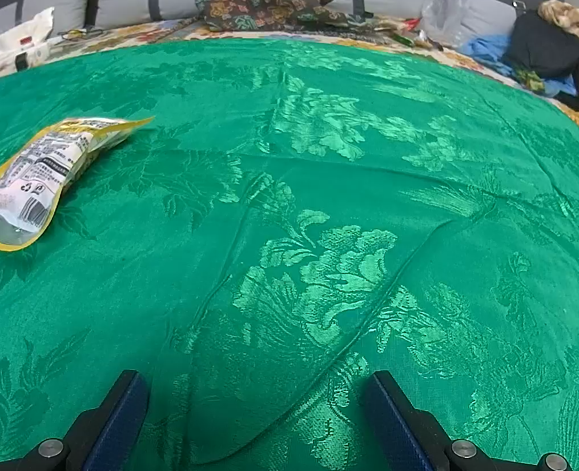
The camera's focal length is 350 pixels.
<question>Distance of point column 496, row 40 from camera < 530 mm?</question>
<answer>no</answer>
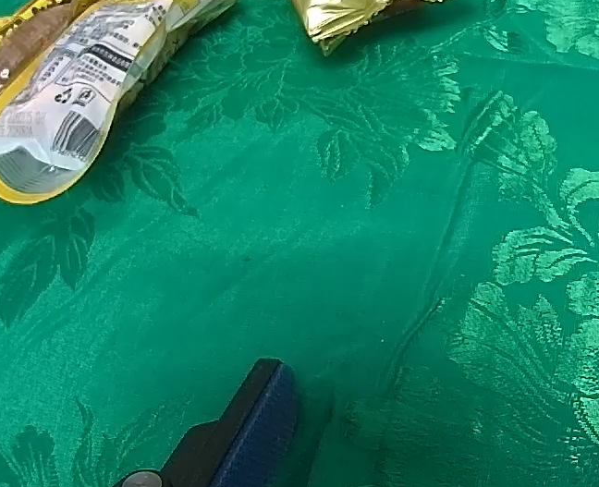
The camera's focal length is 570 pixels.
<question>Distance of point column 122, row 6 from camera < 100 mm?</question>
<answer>no</answer>
